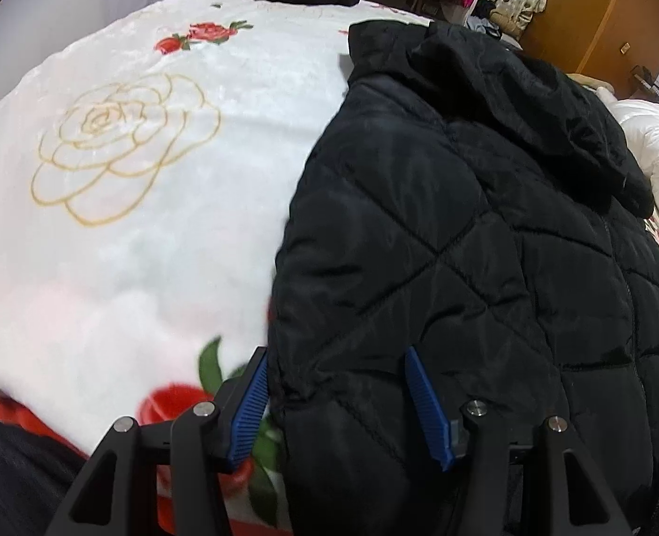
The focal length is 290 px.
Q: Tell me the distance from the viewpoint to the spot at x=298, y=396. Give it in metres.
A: About 0.100 metres
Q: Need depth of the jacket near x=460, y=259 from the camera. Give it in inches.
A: About 5.1 inches
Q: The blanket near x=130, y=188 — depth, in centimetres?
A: About 14.8 centimetres
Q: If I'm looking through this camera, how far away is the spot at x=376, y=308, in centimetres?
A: About 11.8 centimetres
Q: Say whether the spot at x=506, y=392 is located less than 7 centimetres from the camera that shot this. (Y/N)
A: N
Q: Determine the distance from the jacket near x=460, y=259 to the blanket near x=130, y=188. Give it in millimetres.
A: About 196 millimetres
